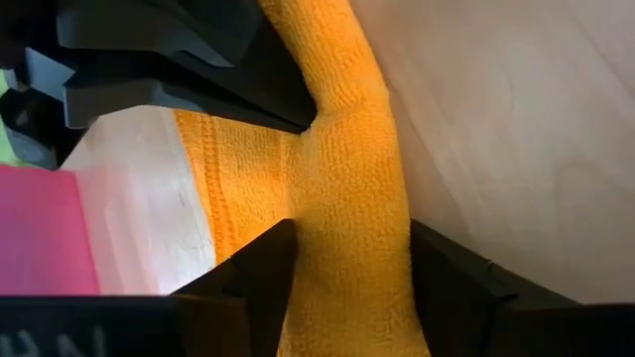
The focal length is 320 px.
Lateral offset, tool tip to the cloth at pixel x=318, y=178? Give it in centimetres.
For the cloth at pixel x=318, y=178: 1.0 cm left.

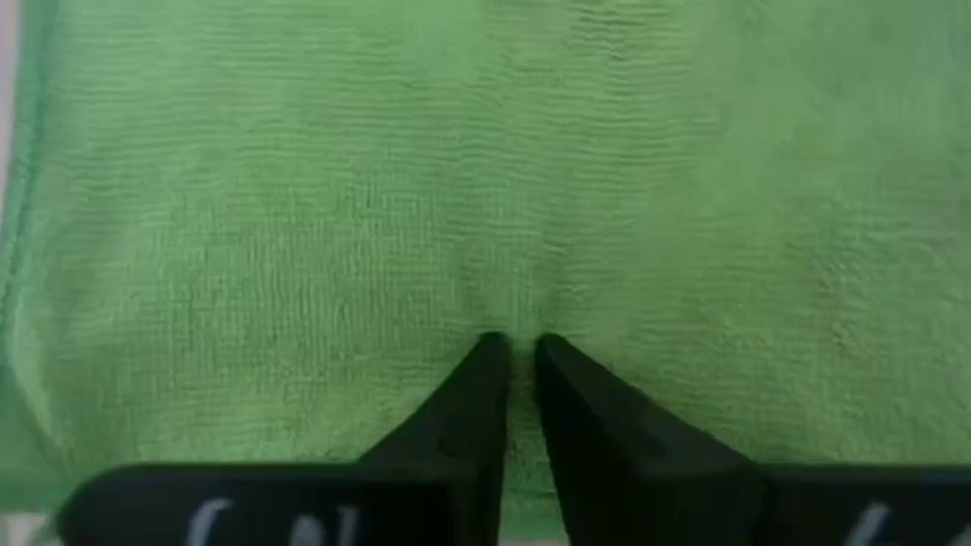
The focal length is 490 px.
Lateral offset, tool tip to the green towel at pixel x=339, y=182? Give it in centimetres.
For the green towel at pixel x=339, y=182: 4.1 cm left.

